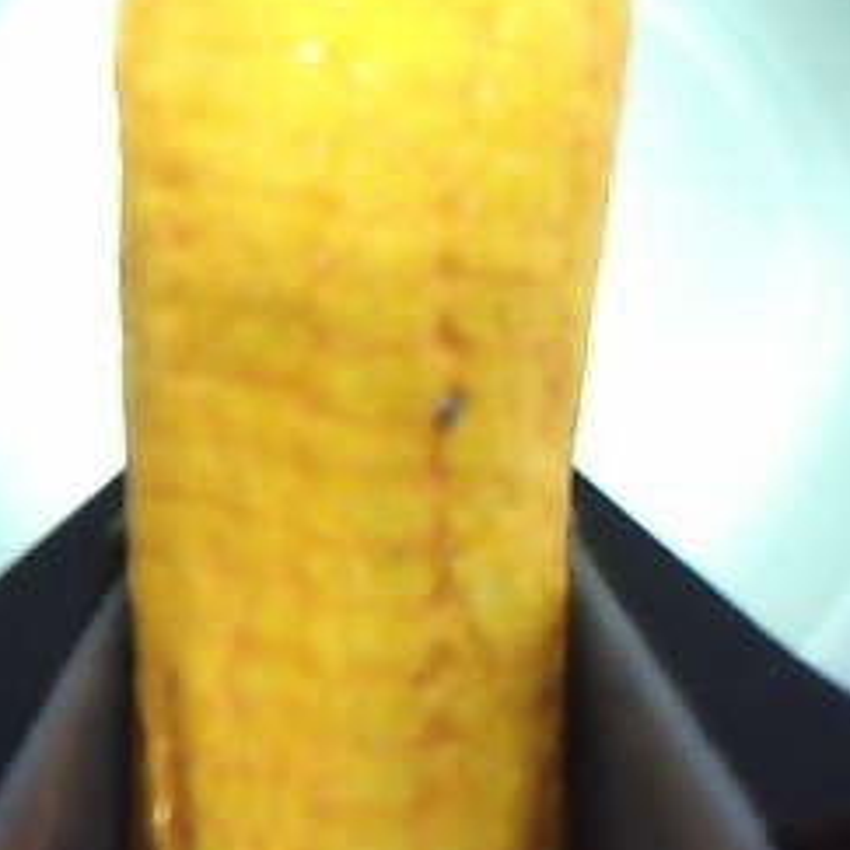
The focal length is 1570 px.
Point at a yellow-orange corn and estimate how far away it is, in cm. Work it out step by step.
Pixel: (376, 1)
Edges: (131, 397), (575, 397)
Size in the image = 575 - 131 = 444 px
Actual size ≈ 2.8 cm
Depth = focal length * actual size / size in the image = 1570 * 2.8 / 444 = 9.9 cm
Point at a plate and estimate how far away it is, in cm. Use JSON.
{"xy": [788, 334], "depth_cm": 29.6}
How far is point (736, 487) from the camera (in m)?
0.299
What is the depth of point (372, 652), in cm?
9.3
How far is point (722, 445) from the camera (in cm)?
29.9
